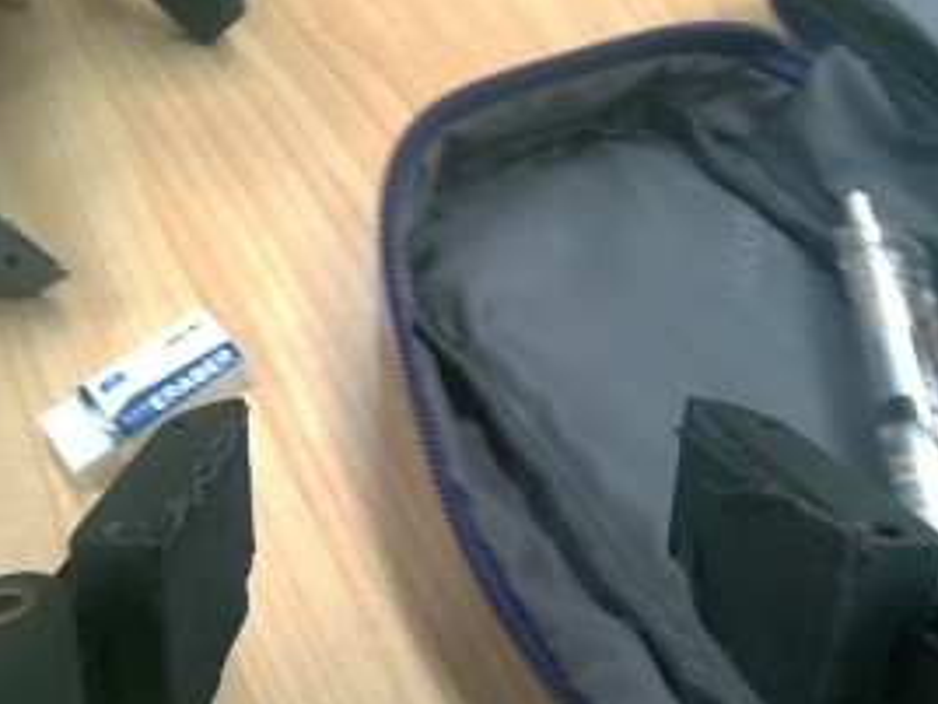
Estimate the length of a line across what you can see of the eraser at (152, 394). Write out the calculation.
Real size ≈ 4.3 cm
Edge pixels: (60, 458), (230, 340)
Size in the image = √((230 - 60)² + (458 - 340)²) = 207 px
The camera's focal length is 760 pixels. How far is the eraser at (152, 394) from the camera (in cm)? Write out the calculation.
Depth = focal length · real size / size in the image = 760 · 4.3 / 207 = 15.8 cm
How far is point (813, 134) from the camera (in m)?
0.18
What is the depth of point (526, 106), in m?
0.17
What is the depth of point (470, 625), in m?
0.15
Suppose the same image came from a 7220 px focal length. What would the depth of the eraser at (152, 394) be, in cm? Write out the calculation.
Depth = focal length · real size / size in the image = 7220 · 4.3 / 207 = 150.0 cm
